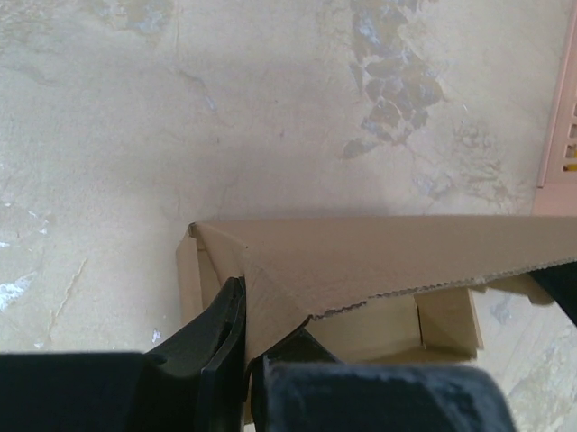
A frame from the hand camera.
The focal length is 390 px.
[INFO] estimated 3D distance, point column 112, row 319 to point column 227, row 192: 105 millimetres
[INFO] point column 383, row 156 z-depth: 311 millimetres
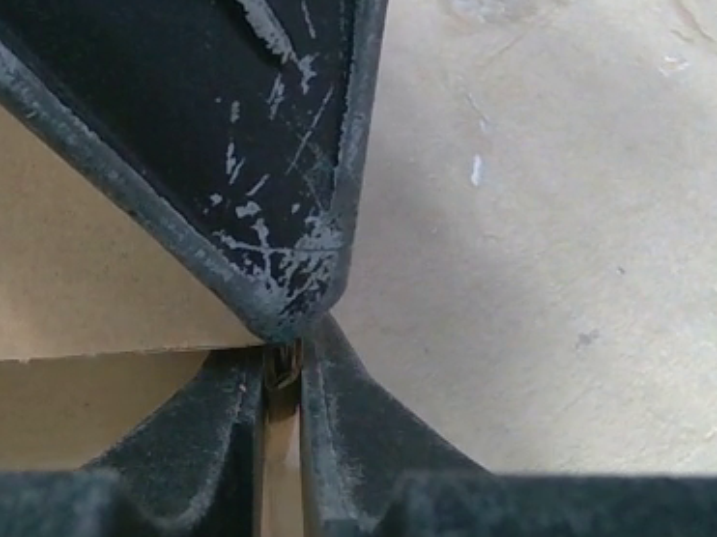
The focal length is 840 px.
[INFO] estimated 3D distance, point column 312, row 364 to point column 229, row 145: 37 millimetres
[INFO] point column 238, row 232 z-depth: 93 millimetres
